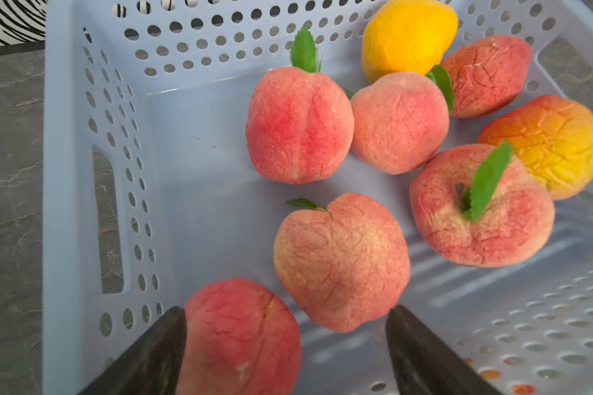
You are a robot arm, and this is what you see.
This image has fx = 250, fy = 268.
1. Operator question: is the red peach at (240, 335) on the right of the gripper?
no
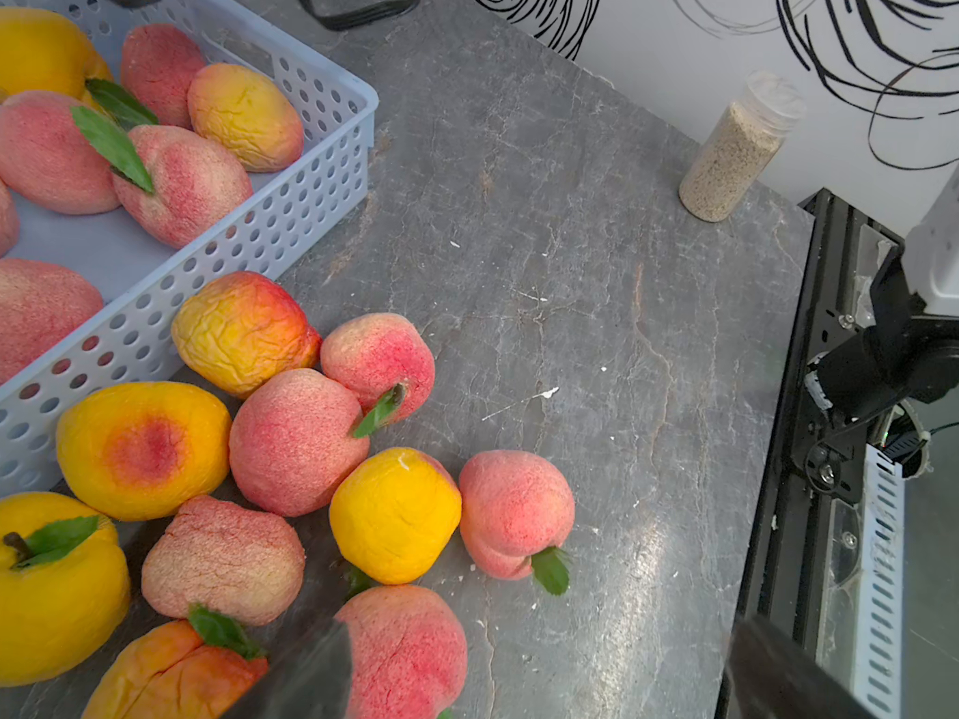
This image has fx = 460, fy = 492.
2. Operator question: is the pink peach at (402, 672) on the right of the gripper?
no
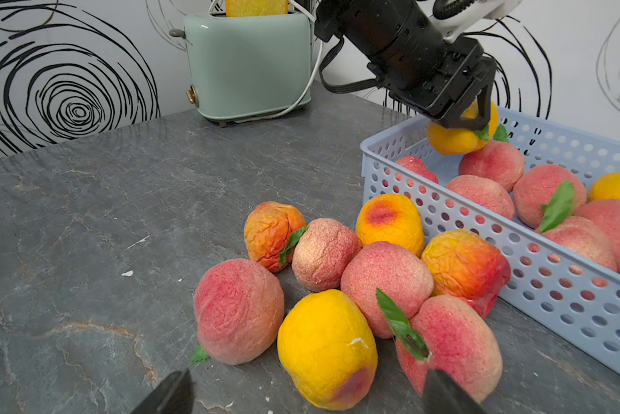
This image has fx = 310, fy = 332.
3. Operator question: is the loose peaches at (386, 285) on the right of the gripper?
yes
